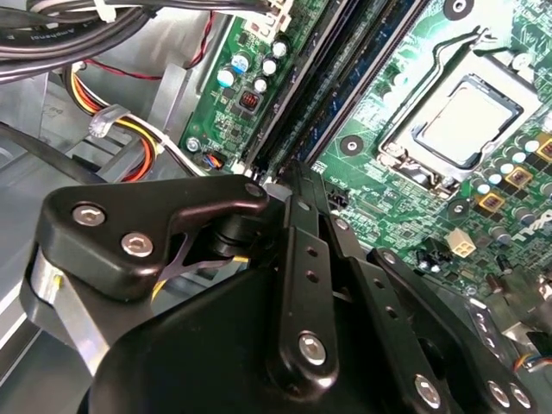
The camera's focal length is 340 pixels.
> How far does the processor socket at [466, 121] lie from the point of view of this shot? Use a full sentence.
From where the picture was taken, the processor socket at [466, 121] is about 16.3cm away.
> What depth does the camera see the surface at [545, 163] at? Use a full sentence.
In this image, the depth of the surface at [545, 163] is roughly 17.7cm.
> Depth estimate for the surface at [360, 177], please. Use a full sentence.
Seen from the camera, the surface at [360, 177] lies at a depth of 19.1cm.
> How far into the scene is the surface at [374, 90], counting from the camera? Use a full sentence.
The camera is separated from the surface at [374, 90] by 16.4cm.
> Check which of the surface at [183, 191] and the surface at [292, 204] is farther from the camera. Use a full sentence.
Between the surface at [183, 191] and the surface at [292, 204], the object deeper in the scene is the surface at [292, 204].
